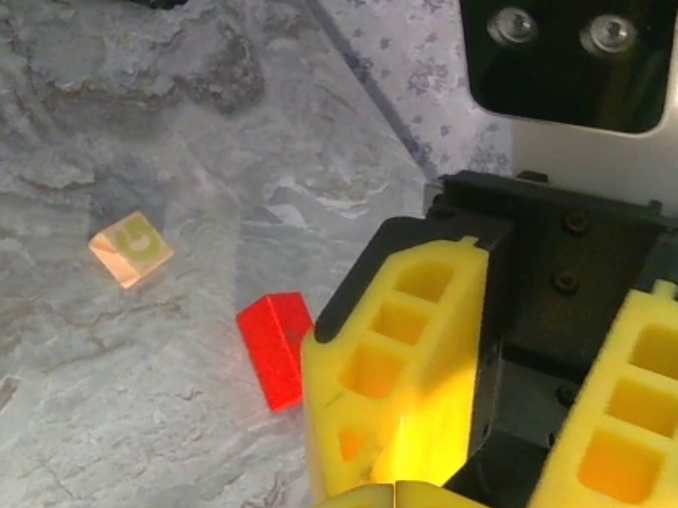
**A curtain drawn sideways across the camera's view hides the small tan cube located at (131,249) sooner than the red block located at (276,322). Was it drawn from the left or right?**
Left

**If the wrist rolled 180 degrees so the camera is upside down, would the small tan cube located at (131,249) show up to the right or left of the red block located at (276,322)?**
Right

